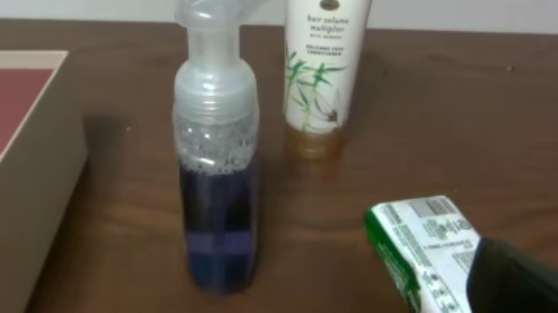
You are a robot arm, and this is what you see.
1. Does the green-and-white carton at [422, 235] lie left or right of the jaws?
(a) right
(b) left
(a)
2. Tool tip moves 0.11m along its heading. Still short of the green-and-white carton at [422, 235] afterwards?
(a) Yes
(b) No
(a)
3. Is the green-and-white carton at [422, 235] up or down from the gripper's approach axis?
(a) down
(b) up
(a)
